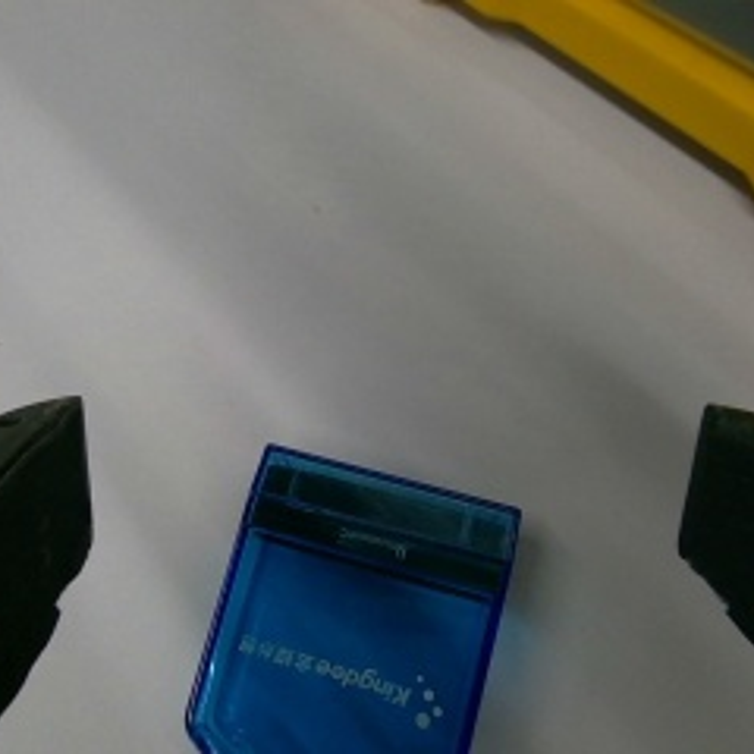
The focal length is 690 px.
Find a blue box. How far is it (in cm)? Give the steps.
Position in the image: (359, 626)
Opposite edges: (222, 595), (487, 661)
Size in pixels = sqrt((487 - 222)^2 + (661 - 595)^2) = 273 px
True size ≈ 4.8 cm
Depth = focal length * true size / size in pixels = 690 * 4.8 / 273 = 12.1 cm
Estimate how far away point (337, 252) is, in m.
0.178
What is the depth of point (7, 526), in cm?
7.0
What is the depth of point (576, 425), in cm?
15.2
